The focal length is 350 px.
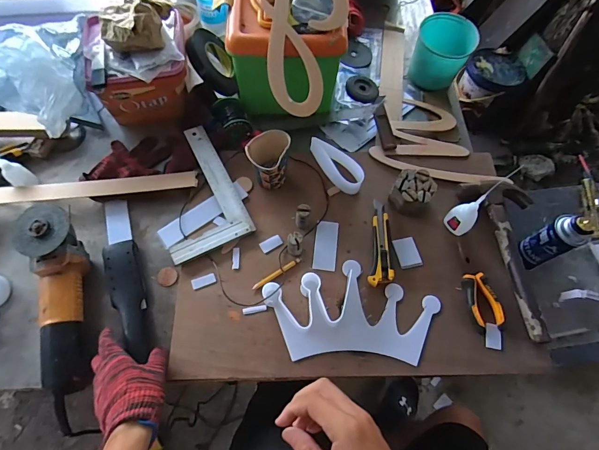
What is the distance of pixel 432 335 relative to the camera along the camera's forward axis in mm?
567

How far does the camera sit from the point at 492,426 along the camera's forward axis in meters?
1.147

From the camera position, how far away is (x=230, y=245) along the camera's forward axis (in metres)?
0.618

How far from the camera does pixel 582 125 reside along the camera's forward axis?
150.7 cm

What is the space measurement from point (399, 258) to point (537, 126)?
1.247 meters

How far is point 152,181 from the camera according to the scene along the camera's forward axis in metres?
0.673

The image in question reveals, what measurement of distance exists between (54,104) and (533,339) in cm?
83.9

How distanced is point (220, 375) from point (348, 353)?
0.652 ft

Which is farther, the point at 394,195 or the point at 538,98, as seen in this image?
the point at 538,98

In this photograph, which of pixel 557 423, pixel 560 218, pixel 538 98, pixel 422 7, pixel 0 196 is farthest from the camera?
pixel 538 98

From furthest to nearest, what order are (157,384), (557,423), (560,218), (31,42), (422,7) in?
(557,423), (422,7), (560,218), (31,42), (157,384)

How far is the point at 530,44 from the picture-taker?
4.383 feet

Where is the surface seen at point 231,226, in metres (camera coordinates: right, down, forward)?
(-0.120, 0.004, 0.620)

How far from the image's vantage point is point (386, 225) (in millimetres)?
634

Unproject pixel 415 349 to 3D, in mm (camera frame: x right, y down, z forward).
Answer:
(183, 196, 555)

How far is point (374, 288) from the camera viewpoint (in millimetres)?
588

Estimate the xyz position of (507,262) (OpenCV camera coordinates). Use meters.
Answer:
(0.354, 0.064, 0.602)

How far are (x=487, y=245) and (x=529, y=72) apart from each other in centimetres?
108.5

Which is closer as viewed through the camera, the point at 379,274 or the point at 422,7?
the point at 379,274

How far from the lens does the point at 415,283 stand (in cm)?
60.3

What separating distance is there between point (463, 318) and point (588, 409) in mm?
1059

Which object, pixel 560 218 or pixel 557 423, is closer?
pixel 560 218

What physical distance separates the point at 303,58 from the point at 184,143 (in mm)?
280
